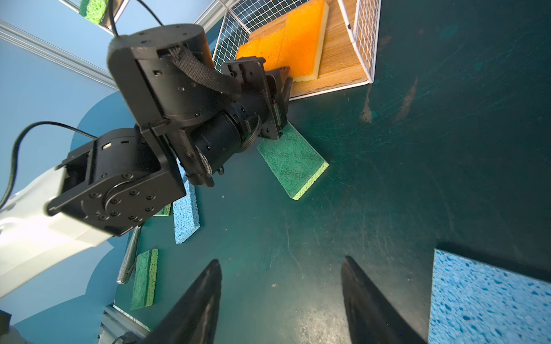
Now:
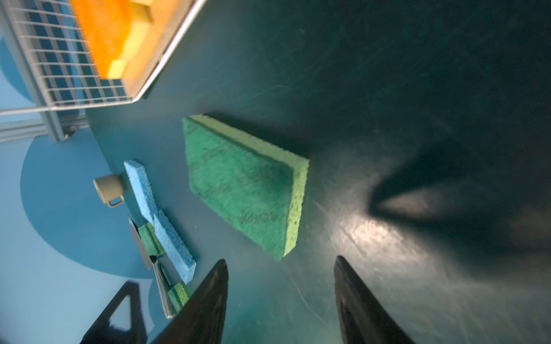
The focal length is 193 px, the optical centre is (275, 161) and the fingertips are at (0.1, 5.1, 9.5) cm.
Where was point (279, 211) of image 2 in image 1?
[308, 174]
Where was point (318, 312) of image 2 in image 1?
[295, 254]
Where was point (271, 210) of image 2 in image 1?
[304, 173]
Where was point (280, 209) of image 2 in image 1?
[308, 174]
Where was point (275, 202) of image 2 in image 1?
[308, 170]
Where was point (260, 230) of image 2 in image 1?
[290, 180]
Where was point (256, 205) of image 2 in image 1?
[297, 168]
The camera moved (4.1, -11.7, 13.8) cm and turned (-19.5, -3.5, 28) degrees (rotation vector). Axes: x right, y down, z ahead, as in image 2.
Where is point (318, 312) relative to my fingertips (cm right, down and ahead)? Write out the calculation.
In image 1: (295, 254)
Lens distortion: small
With the camera's turn undone = (295, 254) rotated by (19.5, 3.5, -28) degrees = (328, 164)
Disparity in y = 164 − 312 = -148 px
Pixels from centre = 164 − 161 = 3 px
Depth = (focal length × move down − pixels from centre × move ahead) / disparity = (193 × (-11.7) − 3 × 13.8) / (-148) = (-2258.1 − 41.4) / (-148) = -2299.5 / (-148) = 15.5 cm
Right of the camera ≈ 3.4 cm
Down from the camera ≈ 11.3 cm
From the fingertips = (right, down, depth) − fingertips = (3.4, 11.3, 15.5) − (0.1, 5.1, 9.5) = (3.3, 6.2, 6.0) cm
If I closed now, would that point be between the fingertips? no
